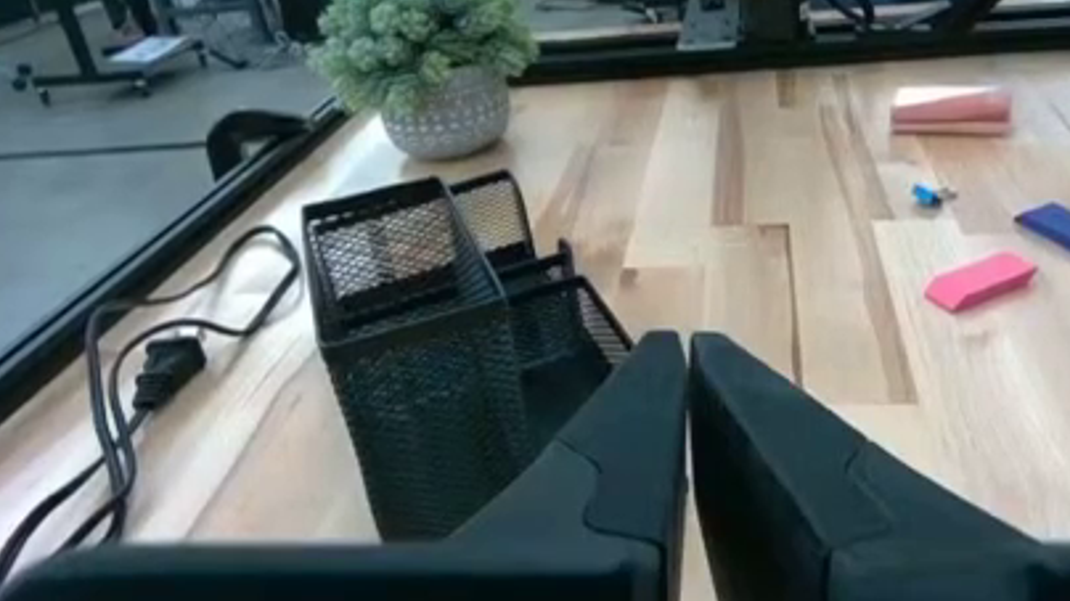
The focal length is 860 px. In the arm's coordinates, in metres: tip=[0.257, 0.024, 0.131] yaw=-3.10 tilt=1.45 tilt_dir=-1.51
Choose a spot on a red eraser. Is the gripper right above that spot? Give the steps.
Red eraser: at (1002, 274)
Spot straight below the gripper: below the picture
Offset right in the picture ≈ 0.160 m
Offset up in the picture ≈ 0.263 m
Picture right, in the arm's axes = (cos(yaw), sin(yaw)) = (cos(-3.10), sin(-3.10)) = (-0.999, -0.042)
Picture up, in the arm's axes = (-sin(yaw), cos(yaw)) = (0.042, -0.999)
Move = offset right × picture right + offset up × picture up = 0.160 × (-0.999, -0.042) + 0.263 × (0.042, -0.999) = (-0.149, -0.269) m
Goal = tip + move = (0.257, 0.024) + (-0.149, -0.269) = (0.108, -0.245) m
Length of the move = √((-0.149)² + (-0.269)²) = 0.308 m
Lined up (within 0.02 m)? 0.308 ≥ 0.02, so no
